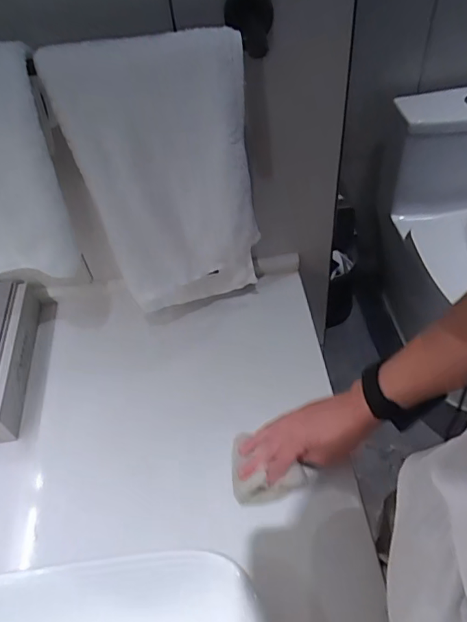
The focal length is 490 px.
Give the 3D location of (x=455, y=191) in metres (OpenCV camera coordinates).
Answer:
(0.580, -0.313, 1.290)

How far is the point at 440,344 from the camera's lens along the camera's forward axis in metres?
0.47

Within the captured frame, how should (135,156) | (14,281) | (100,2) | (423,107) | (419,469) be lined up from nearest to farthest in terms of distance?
1. (419,469)
2. (135,156)
3. (100,2)
4. (14,281)
5. (423,107)

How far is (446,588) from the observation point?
1.109ft

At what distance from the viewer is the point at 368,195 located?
59.15 inches

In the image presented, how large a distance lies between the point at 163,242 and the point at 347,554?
422 mm

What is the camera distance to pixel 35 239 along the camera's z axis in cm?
59.0

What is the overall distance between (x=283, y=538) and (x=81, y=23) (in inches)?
26.73

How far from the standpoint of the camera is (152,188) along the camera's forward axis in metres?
0.55

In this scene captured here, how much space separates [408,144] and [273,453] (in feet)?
3.01

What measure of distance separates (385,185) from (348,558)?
124.0 centimetres

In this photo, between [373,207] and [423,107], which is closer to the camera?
[423,107]

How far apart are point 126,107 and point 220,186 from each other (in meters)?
0.14

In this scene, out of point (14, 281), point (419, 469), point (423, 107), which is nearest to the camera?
point (419, 469)

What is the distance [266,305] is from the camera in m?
0.79

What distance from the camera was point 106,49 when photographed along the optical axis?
1.439ft

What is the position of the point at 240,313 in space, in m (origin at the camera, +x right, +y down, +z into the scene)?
(0.011, 0.004, 0.778)

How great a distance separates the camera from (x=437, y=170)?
1244 mm

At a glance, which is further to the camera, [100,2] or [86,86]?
[100,2]

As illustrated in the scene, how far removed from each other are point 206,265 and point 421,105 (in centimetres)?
80.2

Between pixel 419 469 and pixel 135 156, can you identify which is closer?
pixel 419 469

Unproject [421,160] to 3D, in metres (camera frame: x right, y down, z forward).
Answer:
(0.466, -0.373, 1.218)

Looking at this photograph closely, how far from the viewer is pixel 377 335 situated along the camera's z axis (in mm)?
1635
